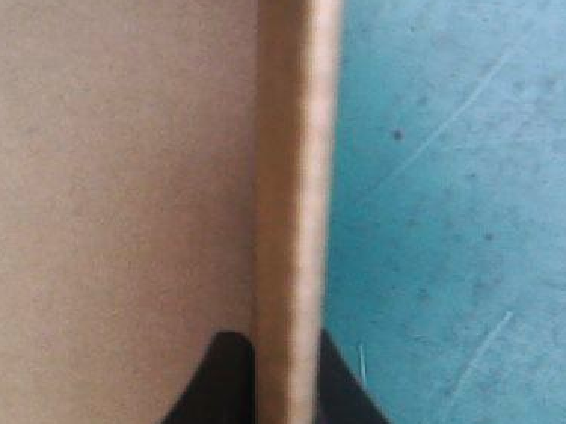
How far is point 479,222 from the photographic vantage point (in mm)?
173

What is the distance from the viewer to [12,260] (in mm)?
179

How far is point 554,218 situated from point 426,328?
0.04 metres

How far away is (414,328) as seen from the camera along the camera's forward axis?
17.9cm

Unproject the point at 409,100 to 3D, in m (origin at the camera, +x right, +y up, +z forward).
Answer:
(0.029, 0.025, 0.169)

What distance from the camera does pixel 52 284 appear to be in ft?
0.59

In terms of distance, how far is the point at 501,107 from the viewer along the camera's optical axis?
0.17 m

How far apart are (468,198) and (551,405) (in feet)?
0.17

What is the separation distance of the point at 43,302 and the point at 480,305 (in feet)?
0.34

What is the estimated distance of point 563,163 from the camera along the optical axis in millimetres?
169

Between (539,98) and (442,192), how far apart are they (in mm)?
29

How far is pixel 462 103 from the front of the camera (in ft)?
0.55

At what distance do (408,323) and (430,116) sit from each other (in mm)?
49

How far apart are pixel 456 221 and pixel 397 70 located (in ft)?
0.12

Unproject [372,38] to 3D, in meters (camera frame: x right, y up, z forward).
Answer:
(0.020, 0.039, 0.167)

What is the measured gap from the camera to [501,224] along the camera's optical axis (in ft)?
0.57

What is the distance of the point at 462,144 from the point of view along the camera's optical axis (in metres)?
0.17

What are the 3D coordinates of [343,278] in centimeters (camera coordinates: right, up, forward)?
(1.4, -1.6, 17.9)
